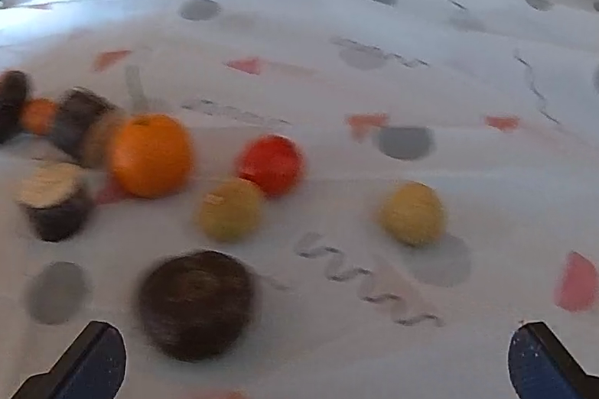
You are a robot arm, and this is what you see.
<question>On a mirror-reversed display of this view, which side of the yellow fruit near (x=412, y=212) would the red tomato near (x=272, y=160) show up on, left or right?</question>
<answer>right</answer>
<question>Which sits closer to the frame's left border: the yellow fruit near (x=412, y=212) or the red tomato near (x=272, y=160)?</question>
<answer>the red tomato</answer>
